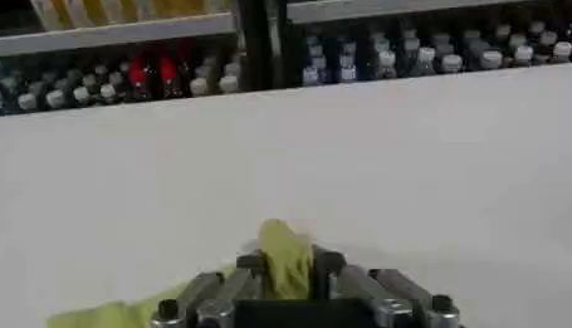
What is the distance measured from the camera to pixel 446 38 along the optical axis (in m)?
0.856

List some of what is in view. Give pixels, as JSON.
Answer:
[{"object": "shirt", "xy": [286, 255]}]

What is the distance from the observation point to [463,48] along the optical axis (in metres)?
0.858

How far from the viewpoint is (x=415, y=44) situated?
84.0 cm

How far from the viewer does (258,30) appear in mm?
790

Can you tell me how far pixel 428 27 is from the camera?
2.930 ft
